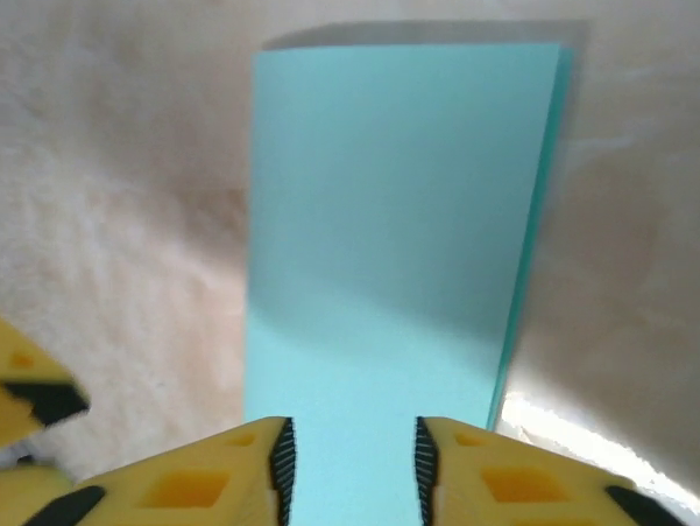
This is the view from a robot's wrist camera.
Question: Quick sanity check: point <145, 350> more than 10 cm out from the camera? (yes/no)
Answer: Yes

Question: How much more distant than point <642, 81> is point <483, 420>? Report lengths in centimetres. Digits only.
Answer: 3.2

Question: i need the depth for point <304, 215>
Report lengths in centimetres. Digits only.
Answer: 14.7

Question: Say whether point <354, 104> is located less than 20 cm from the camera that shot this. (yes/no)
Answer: Yes

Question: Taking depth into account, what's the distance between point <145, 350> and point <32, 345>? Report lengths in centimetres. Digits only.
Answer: 12.5

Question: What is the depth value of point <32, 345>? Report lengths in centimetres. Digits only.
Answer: 12.0

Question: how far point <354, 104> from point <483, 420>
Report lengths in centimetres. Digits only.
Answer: 9.1

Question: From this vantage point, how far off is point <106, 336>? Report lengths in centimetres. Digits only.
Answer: 27.3

